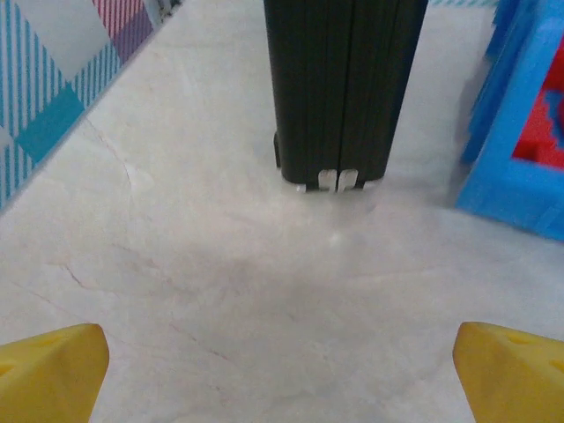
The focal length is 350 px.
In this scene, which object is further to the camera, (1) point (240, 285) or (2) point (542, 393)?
(1) point (240, 285)

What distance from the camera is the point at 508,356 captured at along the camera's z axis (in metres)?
0.073

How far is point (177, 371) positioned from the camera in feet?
0.584

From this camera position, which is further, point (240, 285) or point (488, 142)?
point (240, 285)

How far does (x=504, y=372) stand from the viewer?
74 mm

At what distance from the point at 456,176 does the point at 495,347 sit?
18.4 cm

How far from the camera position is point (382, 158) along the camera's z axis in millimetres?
197

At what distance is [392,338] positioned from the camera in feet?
0.585

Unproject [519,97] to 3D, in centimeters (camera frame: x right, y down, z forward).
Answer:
(10.8, -5.1, 15.2)

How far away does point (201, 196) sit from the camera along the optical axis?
0.801ft

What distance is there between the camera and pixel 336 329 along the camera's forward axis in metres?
0.184

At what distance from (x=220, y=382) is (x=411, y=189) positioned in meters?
0.167

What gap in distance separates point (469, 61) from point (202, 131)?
248 mm

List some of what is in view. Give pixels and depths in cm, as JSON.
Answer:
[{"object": "black case", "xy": [345, 88], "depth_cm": 15.6}]

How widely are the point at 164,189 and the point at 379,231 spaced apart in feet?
0.499

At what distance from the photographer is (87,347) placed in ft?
0.278

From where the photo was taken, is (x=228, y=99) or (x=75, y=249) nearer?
(x=75, y=249)

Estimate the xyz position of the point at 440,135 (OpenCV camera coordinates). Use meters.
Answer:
(0.123, -0.059, 0.260)
